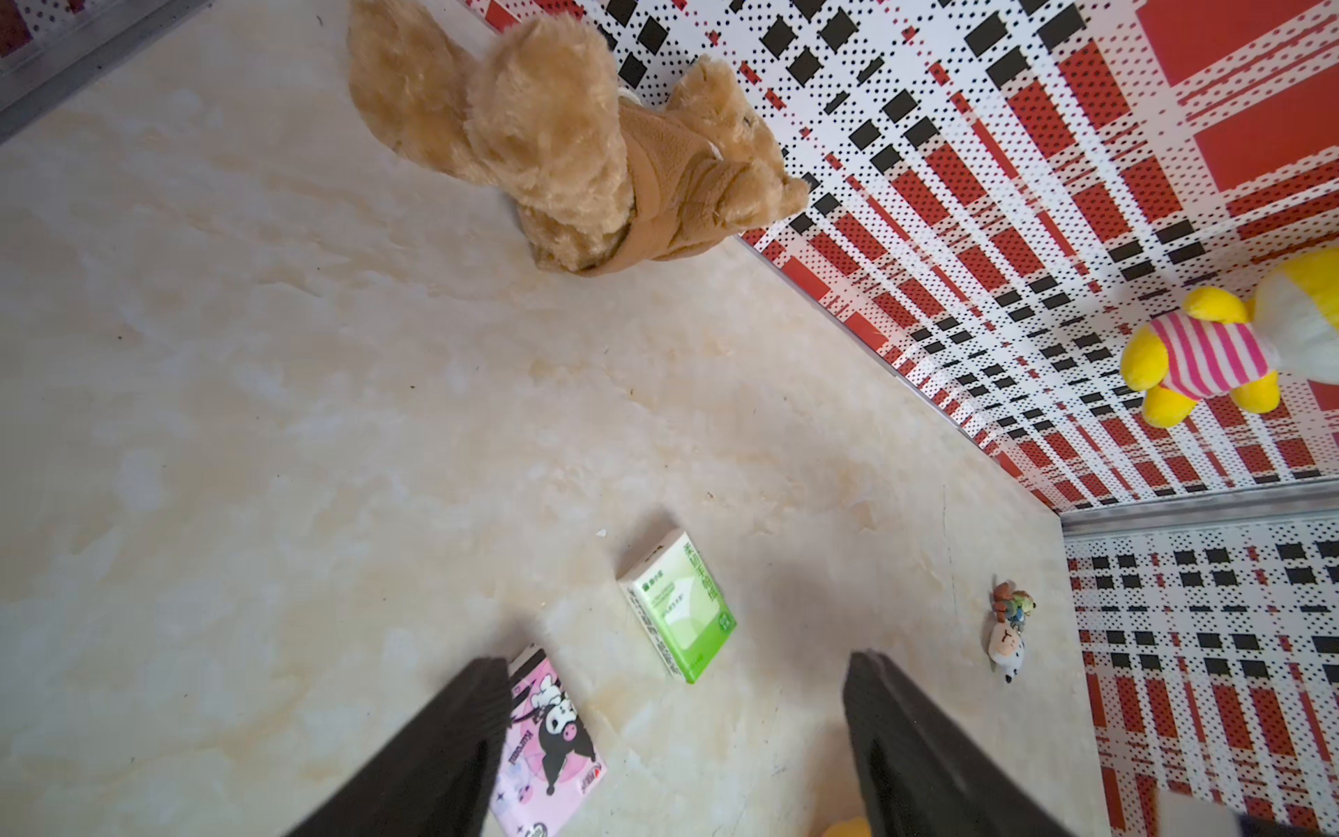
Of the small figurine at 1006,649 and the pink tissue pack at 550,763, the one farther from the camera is the small figurine.
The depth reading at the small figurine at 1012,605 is 58 cm.
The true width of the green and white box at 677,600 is 6 cm.
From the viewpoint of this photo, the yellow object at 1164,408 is 46 cm away.
